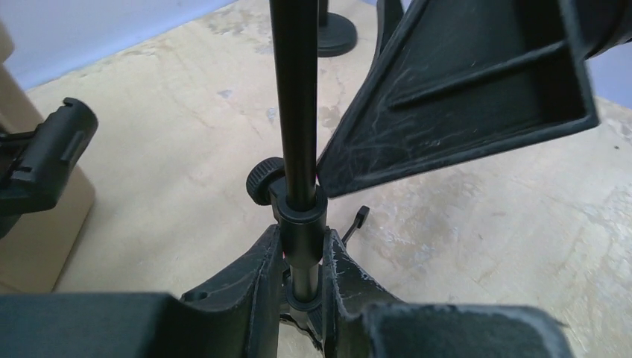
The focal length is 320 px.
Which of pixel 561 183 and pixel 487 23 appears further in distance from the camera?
pixel 561 183

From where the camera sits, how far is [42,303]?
0.107 feet

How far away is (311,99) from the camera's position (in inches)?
3.30

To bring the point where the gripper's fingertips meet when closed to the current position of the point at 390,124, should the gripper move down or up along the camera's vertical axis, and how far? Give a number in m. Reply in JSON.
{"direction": "up", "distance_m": 0.043}

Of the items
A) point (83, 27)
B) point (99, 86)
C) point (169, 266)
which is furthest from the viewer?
point (83, 27)

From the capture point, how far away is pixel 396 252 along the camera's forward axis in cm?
28.1

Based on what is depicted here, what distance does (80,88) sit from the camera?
15.36 inches

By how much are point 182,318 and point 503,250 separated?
31.2cm

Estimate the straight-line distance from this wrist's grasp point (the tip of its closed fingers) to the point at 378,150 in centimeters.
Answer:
6.2

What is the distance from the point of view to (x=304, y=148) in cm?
9.4

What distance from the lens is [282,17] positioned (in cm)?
6.9

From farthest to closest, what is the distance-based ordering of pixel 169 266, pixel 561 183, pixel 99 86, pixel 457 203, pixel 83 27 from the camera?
1. pixel 83 27
2. pixel 99 86
3. pixel 561 183
4. pixel 457 203
5. pixel 169 266

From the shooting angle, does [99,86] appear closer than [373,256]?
No

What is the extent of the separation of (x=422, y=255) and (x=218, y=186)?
20.1cm

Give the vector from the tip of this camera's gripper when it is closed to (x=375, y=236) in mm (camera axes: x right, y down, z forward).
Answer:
(57, 25, 140)

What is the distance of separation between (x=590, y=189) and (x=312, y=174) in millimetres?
370

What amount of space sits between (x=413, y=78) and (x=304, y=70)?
0.134 ft

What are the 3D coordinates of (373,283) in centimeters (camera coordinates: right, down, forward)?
(1.4, 2.7, 8.4)

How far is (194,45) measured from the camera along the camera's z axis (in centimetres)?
45.9

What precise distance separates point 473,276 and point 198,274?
0.229 m

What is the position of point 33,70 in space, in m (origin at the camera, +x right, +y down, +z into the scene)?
(-0.366, -0.141, 0.402)

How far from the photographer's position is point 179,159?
1.085 feet

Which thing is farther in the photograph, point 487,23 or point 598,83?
point 598,83

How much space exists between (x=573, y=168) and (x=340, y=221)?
0.273 m

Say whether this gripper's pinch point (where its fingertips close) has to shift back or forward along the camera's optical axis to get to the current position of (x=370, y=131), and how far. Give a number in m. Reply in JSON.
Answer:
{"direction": "back", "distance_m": 0.044}

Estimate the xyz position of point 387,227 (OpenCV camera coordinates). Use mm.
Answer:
(61, 42, 295)

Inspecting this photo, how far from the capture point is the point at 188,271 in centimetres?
26.0
